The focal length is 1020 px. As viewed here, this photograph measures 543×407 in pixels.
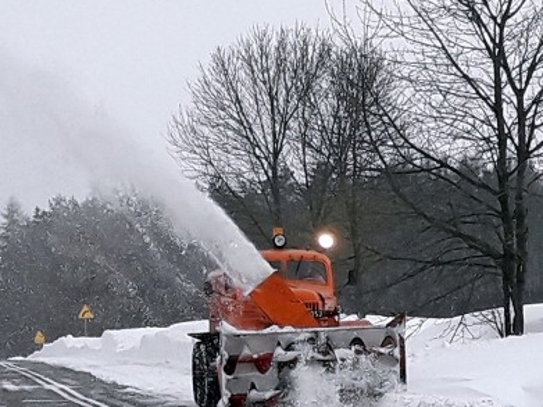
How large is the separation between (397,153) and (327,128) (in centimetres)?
1049

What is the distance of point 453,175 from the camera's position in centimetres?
2562

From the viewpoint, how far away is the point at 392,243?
2807 centimetres

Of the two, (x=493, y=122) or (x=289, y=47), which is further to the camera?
(x=289, y=47)

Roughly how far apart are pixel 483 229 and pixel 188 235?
1154 centimetres

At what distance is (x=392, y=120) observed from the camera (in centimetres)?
2393

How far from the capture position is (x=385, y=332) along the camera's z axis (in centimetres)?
1617

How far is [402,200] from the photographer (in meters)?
24.3

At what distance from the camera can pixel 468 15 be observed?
23.6 m

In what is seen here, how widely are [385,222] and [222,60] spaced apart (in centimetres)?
1191

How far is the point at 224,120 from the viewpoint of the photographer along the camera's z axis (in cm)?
3703

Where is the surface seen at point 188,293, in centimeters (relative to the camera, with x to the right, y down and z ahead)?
(-615, 667, 7504)

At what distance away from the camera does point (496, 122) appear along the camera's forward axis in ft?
79.3

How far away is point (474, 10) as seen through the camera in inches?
924

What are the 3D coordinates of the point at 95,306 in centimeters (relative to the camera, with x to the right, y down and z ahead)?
(-1365, 795, 7859)

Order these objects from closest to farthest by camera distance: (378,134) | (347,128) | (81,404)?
(81,404), (378,134), (347,128)

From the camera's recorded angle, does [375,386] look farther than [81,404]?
No

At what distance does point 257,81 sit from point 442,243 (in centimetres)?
1298

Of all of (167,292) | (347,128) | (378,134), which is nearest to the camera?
(378,134)

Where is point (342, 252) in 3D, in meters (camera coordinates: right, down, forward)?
(2.34, 1.60, 33.47)

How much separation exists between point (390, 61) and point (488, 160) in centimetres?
341

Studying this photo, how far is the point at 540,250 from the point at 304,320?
4575cm

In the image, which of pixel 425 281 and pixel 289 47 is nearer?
pixel 425 281
